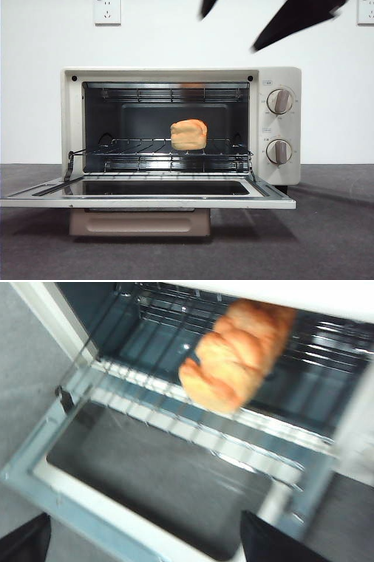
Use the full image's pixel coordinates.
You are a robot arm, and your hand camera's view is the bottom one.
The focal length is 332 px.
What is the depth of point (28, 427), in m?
0.442
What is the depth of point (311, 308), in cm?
15.4
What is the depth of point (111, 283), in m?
0.364
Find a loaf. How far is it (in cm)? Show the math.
Position in the image: (239, 351)
Edge pixels: (211, 330), (268, 374)
Apparent size = sqrt((268 - 211)^2 + (374 - 330)^2) = 72 px
True size: about 5.5 cm
Depth = focal length * true size / apparent size = 332 * 5.5 / 72 = 25.4 cm
